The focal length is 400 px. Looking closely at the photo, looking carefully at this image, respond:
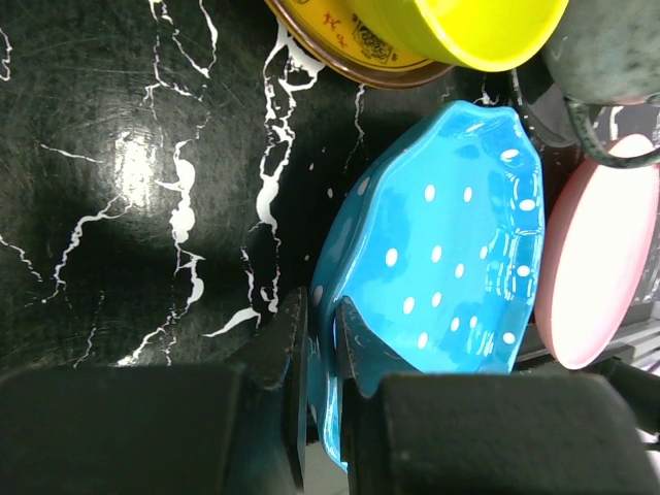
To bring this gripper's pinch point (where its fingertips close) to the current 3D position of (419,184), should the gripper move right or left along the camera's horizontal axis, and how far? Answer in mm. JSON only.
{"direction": "right", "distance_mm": 41}

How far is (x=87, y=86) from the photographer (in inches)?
4.50

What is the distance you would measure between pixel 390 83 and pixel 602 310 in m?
0.35

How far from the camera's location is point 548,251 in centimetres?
28.2

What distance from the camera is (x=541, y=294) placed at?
28.9 centimetres

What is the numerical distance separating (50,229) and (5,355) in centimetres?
3.9

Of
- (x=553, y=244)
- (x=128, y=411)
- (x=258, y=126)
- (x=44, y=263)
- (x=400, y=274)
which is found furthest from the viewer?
(x=553, y=244)

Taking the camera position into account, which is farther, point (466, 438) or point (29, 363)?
point (29, 363)

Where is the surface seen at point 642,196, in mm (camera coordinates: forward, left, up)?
(366, -286, 51)

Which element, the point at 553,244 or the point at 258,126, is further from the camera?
the point at 553,244

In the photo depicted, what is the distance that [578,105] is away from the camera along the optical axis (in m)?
0.24

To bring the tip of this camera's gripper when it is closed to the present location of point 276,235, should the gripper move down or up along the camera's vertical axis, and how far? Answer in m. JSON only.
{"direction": "up", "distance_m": 0.026}

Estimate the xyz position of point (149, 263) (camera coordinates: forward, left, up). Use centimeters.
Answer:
(13.6, 6.2, -0.4)

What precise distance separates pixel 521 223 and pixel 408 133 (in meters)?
0.13

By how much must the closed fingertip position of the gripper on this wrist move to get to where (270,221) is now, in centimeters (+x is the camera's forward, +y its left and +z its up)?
(1.2, 2.2, 3.1)

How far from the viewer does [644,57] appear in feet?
0.63

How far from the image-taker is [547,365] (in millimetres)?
357

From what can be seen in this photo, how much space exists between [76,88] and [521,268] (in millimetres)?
244

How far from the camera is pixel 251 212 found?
0.15 metres

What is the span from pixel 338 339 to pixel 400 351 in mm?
24

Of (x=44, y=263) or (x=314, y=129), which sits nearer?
(x=44, y=263)

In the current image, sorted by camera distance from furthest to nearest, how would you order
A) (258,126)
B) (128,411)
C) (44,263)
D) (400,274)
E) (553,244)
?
(553,244), (400,274), (258,126), (44,263), (128,411)

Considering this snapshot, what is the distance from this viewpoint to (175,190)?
0.14 meters

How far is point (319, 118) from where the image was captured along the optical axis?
0.16 metres

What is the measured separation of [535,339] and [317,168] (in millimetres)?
268

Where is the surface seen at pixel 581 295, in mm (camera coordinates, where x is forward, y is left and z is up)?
(370, -231, -41)

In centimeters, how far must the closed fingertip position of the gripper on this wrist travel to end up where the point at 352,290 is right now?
1.6
